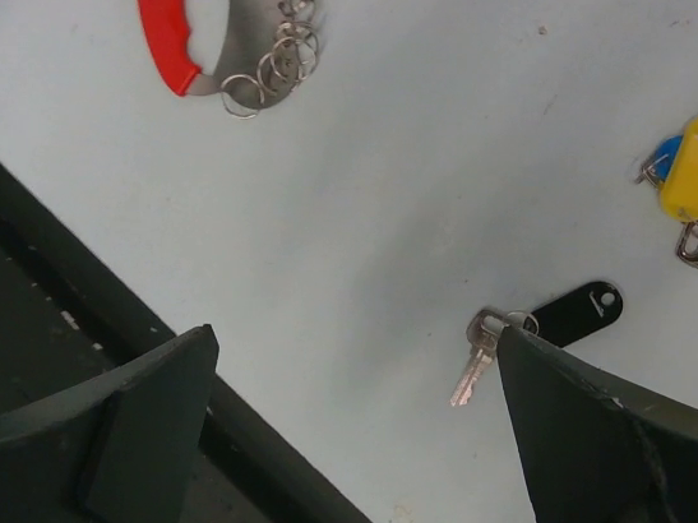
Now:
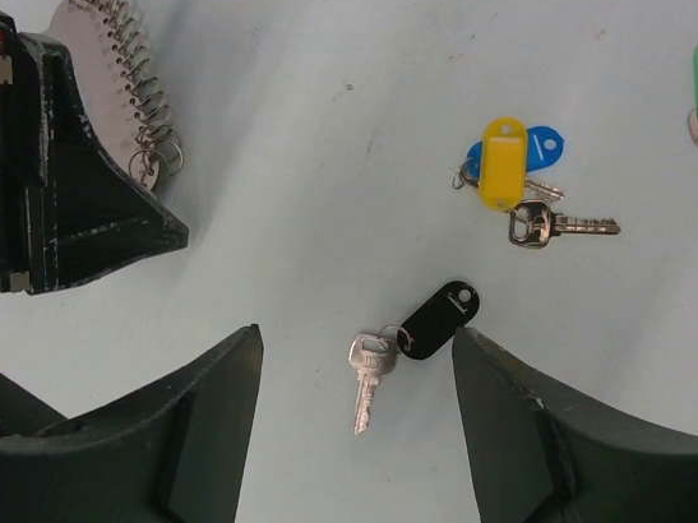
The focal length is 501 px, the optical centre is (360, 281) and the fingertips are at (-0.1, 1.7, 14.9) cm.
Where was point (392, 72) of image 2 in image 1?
[598, 23]
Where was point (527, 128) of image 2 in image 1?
out of view
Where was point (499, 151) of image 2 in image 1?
out of view
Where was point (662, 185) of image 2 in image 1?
out of view
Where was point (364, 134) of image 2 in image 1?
[544, 92]
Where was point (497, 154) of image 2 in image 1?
[695, 156]
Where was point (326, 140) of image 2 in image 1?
[497, 88]
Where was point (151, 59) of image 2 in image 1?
out of view
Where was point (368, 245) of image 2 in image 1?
[515, 219]
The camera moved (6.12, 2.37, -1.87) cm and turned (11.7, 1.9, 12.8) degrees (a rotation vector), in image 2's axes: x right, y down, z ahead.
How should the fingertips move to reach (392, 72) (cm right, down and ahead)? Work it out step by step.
In image 1: (598, 23)
Lens distortion: small
Corrected for the turn = (598, 23) rotated by (-11.7, -1.9, -12.8) degrees = (513, 105)
Shift in x = 513 − 392 = 121 px
Pixels from centre = 513 − 360 = 153 px
Depth = (focal length × move right − pixels from centre × move ahead) / shift = (501 × 6.12 − 153 × (-1.87)) / 121 = (3066.12 − (-286.11)) / 121 = 3352.23 / 121 = 27.7 cm
Right of the camera = (x − centre x) × depth / focal length = (392 − 360) × 27.7 / 501 = 1.8 cm
Down from the camera = (y − centre y) × depth / focal length = (72 − 281) × 27.7 / 501 = -11.6 cm
Offset = (right, down, depth) − fingertips = (1.8, -11.6, 27.7) − (-0.1, 1.7, 14.9) = (1.9, -13.3, 12.8) cm
Is that point where the fingertips would close? no
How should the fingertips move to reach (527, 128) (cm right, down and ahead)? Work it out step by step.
In image 1: out of view, so can't triangulate
Depth by eye ≈ 25.7 cm
Right of the camera = (x − centre x) × depth / focal length = (527 − 360) × 25.7 / 501 = 8.6 cm
Down from the camera = (y − centre y) × depth / focal length = (128 − 281) × 25.7 / 501 = -7.8 cm
Offset = (right, down, depth) − fingertips = (8.6, -7.8, 25.7) − (-0.1, 1.7, 14.9) = (8.7, -9.5, 10.8) cm
Is that point where the fingertips would close? no
